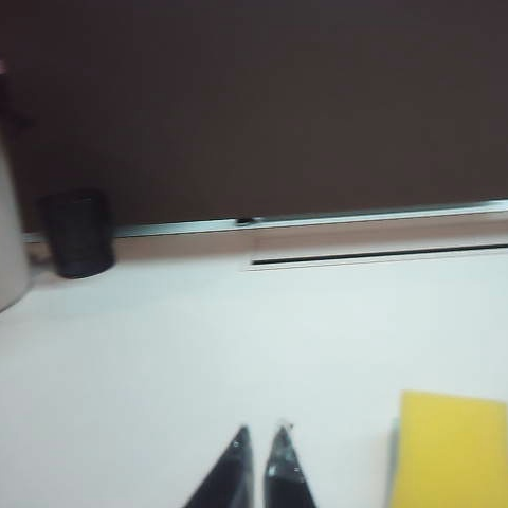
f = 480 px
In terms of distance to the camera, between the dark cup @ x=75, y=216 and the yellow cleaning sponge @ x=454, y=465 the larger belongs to the dark cup.
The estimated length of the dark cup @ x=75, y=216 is eleven centimetres.
